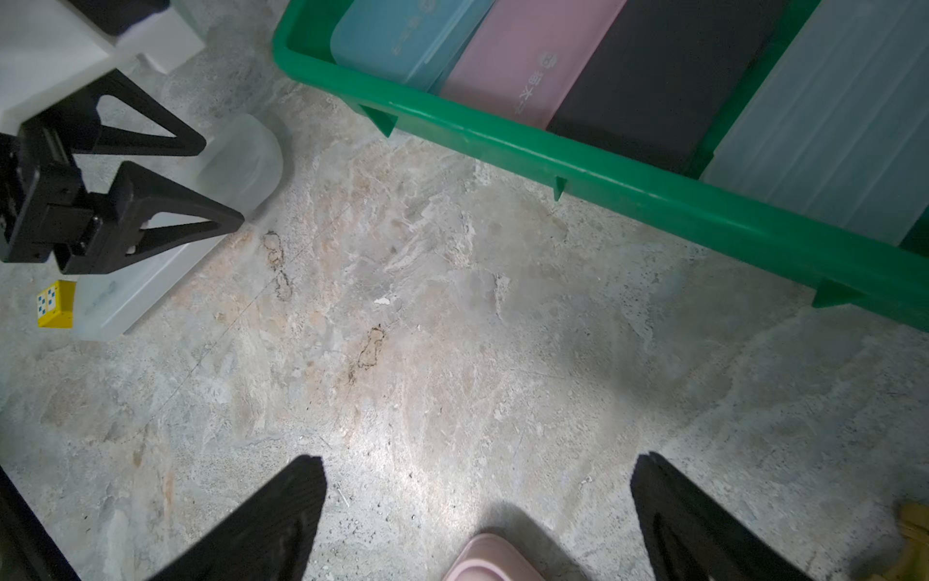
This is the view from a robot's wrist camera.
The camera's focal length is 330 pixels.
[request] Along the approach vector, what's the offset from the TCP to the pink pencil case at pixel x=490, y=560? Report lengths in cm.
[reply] Looks like 2.0 centimetres.
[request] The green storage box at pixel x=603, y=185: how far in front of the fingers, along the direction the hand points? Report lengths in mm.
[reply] Around 75 millimetres forward.
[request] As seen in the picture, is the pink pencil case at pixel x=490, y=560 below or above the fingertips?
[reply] In the picture, the pink pencil case at pixel x=490, y=560 is below the fingertips.
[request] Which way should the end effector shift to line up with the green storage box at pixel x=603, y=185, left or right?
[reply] Looks like right.
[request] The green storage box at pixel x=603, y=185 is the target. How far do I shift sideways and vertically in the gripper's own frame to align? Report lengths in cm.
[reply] Go 5.3 centimetres right and 6.3 centimetres up.
